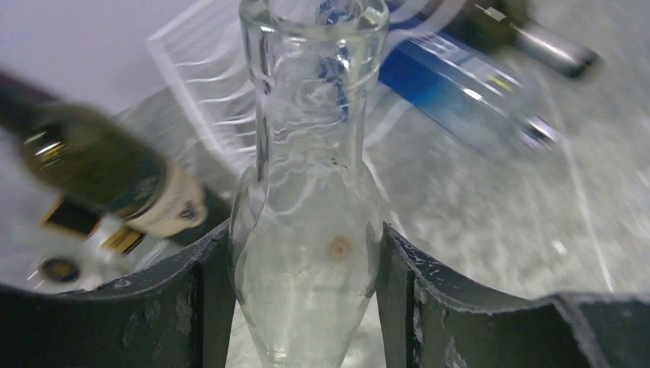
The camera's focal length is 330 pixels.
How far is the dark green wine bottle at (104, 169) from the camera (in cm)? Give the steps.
Real size ≈ 6.6 cm
Edges: (84, 203), (126, 133)
Size in pixels = sqrt((126 - 84)^2 + (203 - 133)^2) = 82 px
Depth = focal length * real size / size in pixels = 330 * 6.6 / 82 = 26.6 cm
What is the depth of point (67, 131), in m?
0.242
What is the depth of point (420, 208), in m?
0.342
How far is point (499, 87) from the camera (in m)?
0.295
